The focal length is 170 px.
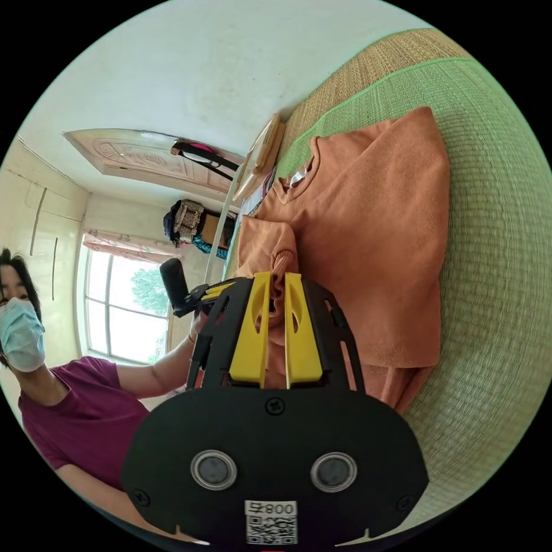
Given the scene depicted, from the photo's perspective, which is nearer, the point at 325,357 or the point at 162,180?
the point at 325,357

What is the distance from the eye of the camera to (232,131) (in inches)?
26.03

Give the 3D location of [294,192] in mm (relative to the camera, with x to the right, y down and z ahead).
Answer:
(38, -170, 314)

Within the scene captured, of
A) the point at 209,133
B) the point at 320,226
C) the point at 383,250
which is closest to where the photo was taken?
the point at 383,250

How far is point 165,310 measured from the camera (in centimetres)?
275.7

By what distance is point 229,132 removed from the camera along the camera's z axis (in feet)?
2.201

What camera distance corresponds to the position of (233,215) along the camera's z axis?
208.0 cm

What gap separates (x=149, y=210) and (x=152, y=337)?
2.440 m

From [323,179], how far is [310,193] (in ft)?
0.116

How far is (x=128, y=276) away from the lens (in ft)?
7.795

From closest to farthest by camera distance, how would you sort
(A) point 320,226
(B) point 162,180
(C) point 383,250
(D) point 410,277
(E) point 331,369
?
(E) point 331,369 → (D) point 410,277 → (C) point 383,250 → (A) point 320,226 → (B) point 162,180

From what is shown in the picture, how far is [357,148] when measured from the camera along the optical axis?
164 millimetres

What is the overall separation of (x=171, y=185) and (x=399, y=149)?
6.868ft

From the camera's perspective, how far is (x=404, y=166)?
0.106 m

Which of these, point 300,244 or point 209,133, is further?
point 209,133

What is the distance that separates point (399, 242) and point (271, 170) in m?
0.529

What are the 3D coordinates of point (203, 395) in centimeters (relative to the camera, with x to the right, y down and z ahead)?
(-2.5, 4.1, 4.5)

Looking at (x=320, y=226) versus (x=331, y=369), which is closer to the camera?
(x=331, y=369)

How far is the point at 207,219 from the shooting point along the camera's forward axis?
2.071m

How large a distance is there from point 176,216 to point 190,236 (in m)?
0.310

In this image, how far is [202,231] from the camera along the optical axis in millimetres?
2038

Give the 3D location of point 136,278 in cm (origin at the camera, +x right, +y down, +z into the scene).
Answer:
(-258.5, 4.9, 244.7)

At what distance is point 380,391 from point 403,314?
0.073 meters
